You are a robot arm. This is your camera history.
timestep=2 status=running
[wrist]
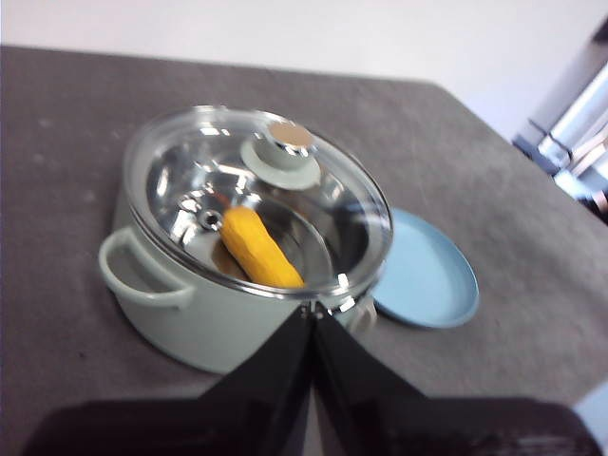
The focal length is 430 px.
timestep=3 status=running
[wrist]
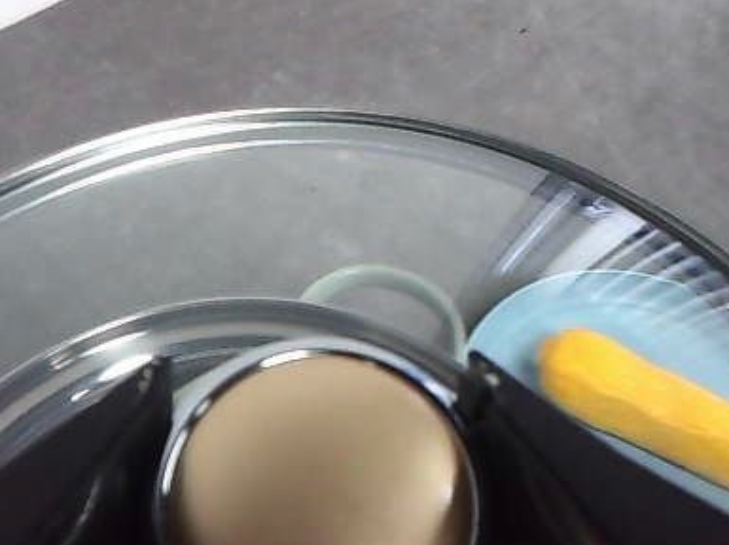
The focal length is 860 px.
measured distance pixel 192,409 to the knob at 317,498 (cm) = 1.9
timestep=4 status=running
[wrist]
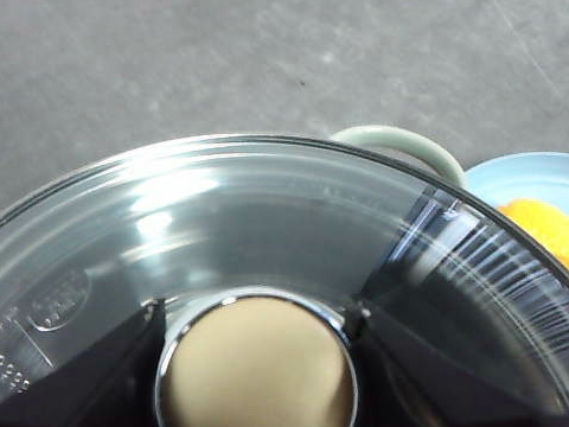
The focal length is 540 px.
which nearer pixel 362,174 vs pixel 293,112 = pixel 362,174
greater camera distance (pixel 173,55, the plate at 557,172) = pixel 173,55
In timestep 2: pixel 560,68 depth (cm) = 148.1
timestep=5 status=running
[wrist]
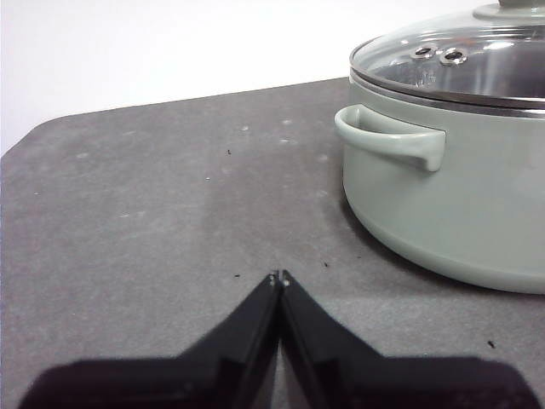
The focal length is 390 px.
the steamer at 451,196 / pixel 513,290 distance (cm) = 8.1
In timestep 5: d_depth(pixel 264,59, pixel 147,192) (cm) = 29.6
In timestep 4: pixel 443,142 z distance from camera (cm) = 41.8
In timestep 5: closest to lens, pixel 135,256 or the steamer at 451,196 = steamer at 451,196
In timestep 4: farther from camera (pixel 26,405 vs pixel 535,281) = pixel 535,281
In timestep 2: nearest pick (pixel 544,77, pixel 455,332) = pixel 455,332
